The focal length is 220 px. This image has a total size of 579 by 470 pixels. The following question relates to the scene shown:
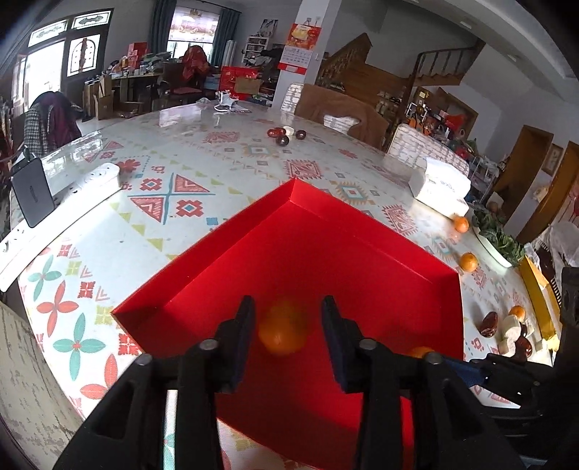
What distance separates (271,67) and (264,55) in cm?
27.6

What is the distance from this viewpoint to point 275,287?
0.592ft

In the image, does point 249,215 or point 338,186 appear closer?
point 249,215

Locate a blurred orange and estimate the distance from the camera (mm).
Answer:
(282,330), 122 mm

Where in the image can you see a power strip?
(54,213)

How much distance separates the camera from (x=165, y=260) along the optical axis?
0.173 m

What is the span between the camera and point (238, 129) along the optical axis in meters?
0.455

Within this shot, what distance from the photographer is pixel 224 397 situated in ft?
0.358

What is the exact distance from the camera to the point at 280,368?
0.133 metres

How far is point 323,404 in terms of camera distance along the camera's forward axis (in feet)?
0.391

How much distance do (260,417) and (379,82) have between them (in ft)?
14.941

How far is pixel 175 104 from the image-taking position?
8.063ft

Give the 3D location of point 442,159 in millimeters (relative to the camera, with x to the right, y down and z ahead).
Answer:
(681, -373, 764)

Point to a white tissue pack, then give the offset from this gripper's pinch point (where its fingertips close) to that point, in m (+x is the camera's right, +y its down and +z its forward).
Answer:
(439, 188), offset (0.323, -0.154, 0.256)

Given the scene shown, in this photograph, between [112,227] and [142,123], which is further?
[142,123]

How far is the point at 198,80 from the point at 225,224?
373.1cm

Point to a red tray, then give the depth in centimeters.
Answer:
(362, 231), 24.9 centimeters

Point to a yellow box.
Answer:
[541, 303]

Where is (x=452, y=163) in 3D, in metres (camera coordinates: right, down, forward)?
(0.739, -0.362, 0.754)

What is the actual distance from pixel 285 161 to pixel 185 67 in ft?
11.318

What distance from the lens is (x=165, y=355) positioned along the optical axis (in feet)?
0.382

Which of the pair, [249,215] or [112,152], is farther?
[112,152]
